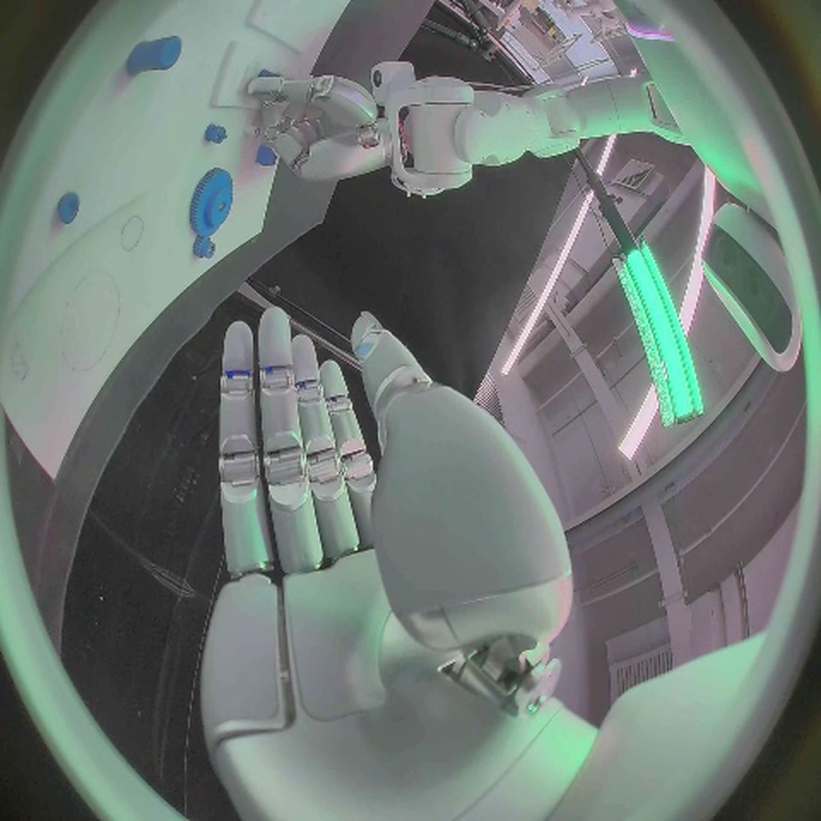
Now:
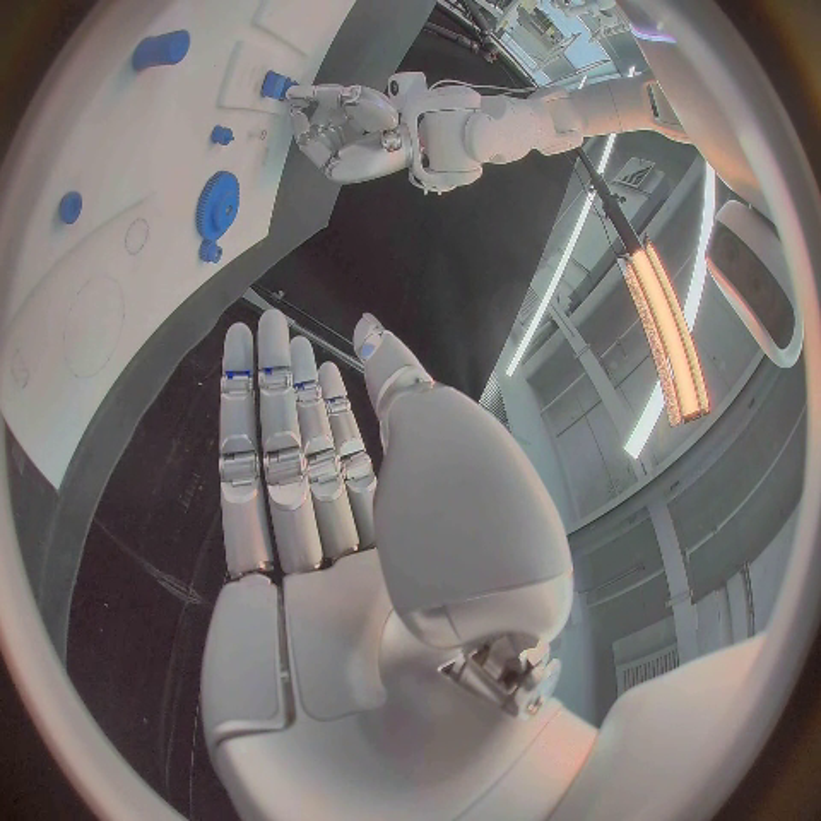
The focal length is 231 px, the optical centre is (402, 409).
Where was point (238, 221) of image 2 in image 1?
[231, 217]
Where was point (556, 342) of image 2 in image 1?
[553, 342]
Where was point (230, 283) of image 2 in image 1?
[224, 278]
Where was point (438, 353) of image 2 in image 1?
[434, 350]
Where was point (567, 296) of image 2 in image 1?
[563, 296]
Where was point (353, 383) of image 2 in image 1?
[352, 382]
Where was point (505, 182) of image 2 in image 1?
[500, 182]
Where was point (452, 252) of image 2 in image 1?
[448, 250]
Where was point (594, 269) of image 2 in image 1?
[591, 269]
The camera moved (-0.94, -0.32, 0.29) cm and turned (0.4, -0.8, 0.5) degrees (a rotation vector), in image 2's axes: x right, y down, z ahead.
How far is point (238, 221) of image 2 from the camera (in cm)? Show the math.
Same point in image 1: (231, 217)
Lens distortion: too large to triangulate
Depth ≈ 20.9 cm
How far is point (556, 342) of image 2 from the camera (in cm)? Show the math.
Same point in image 1: (553, 342)
Lens distortion: too large to triangulate
Depth ≈ 269.6 cm
